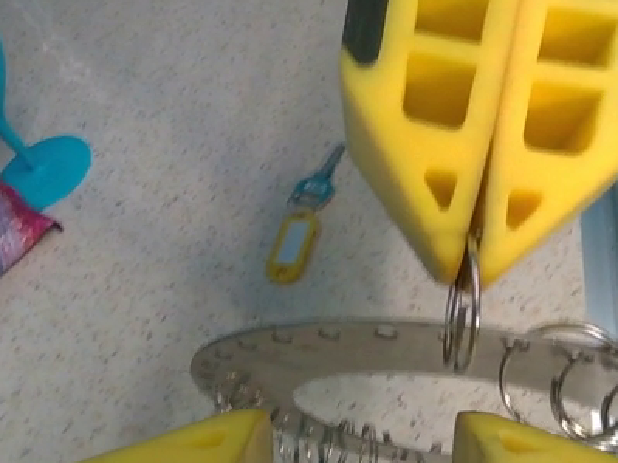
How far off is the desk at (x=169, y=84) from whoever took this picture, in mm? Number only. 479
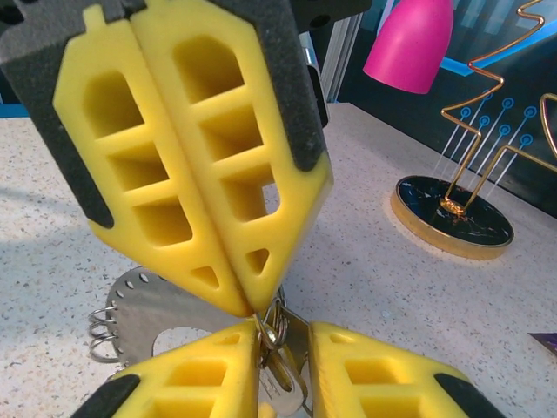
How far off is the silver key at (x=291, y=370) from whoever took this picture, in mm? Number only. 96
